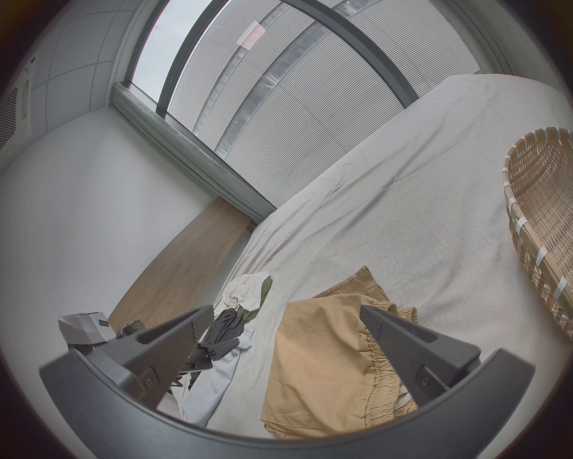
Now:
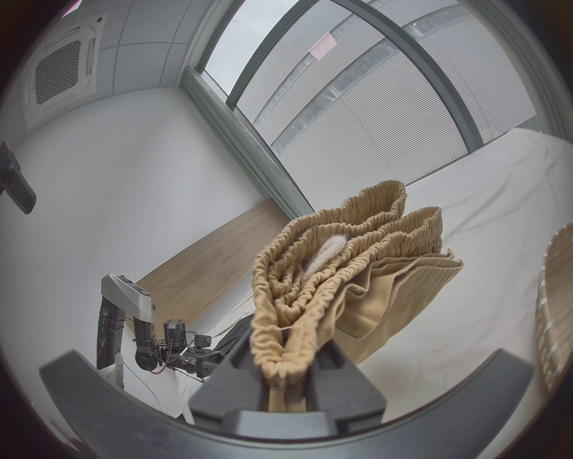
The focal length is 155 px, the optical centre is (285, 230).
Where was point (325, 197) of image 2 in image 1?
[277, 184]
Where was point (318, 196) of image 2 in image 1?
[269, 184]
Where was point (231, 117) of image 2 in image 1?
[163, 124]
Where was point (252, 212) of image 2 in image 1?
[203, 216]
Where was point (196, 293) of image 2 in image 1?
[167, 312]
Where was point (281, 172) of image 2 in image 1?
[224, 168]
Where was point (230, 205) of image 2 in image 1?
[179, 214]
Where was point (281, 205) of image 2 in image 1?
[232, 201]
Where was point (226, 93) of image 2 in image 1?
[155, 101]
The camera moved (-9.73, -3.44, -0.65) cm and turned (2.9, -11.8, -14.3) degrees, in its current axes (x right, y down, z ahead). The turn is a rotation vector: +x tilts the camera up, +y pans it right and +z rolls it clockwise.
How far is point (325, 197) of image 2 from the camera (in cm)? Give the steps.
Match in image 1: (277, 184)
Lens distortion: small
With the camera's turn undone = (277, 184) rotated by (-2.9, 11.8, 14.3) degrees = (319, 195)
Shift in x = 319 − 325 = -6 px, too small to triangulate
Depth ≈ 135.4 cm
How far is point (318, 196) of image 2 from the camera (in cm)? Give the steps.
Match in image 1: (269, 184)
Lens distortion: small
With the camera's turn undone = (269, 184) rotated by (-2.9, 11.8, 14.3) degrees = (312, 194)
Shift in x = 312 − 318 = -6 px, too small to triangulate
Depth ≈ 139.1 cm
